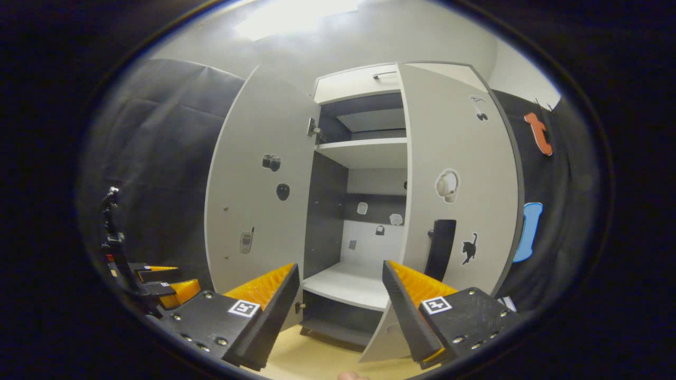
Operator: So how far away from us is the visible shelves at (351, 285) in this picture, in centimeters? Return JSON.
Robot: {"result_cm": 45.3}
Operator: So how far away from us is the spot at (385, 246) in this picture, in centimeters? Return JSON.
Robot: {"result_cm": 60.0}
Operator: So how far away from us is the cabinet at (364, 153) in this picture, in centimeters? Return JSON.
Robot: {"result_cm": 43.9}
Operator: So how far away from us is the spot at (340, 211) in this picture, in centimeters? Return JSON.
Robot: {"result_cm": 61.9}
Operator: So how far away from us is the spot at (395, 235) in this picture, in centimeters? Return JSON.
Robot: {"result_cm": 59.1}
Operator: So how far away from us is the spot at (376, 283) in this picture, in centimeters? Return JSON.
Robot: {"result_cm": 48.0}
